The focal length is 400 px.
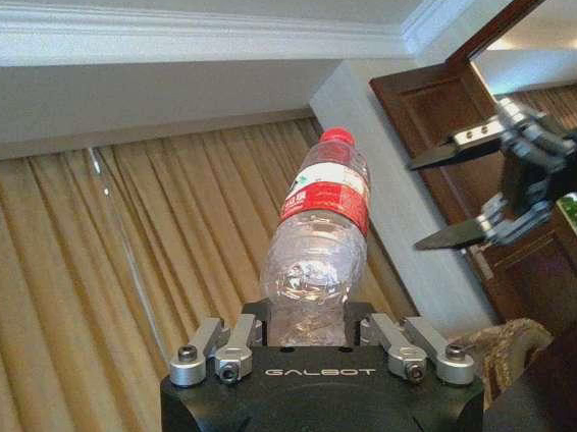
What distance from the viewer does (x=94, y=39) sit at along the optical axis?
1637 millimetres

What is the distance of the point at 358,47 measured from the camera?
2550 millimetres

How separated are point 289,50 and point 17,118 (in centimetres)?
135.9

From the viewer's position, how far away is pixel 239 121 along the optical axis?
280.7cm

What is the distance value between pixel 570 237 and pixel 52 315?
9.222 feet

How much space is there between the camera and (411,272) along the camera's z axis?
2436 mm

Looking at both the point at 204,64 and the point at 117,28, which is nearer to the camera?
the point at 117,28

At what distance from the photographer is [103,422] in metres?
1.806

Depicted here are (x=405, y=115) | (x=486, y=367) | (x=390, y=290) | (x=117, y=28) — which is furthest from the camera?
(x=390, y=290)

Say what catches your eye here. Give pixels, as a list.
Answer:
- bottle (317, 236)

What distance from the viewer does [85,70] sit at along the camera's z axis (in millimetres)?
1617

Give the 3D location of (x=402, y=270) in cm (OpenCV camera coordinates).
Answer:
(70.4, 33.8, 248.4)

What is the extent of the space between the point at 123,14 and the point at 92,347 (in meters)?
1.522

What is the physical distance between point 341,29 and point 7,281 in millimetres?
2292

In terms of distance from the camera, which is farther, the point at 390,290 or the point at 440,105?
the point at 390,290

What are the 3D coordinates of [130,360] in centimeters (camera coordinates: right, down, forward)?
(-76.4, 70.1, 193.1)

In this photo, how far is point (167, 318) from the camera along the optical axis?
2.104 m

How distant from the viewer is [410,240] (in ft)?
7.709
